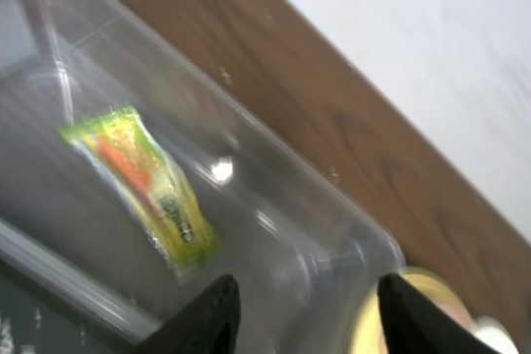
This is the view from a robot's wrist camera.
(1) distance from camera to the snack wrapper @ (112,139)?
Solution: 23.7 cm
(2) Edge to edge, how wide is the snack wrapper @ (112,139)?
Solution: 4.7 cm
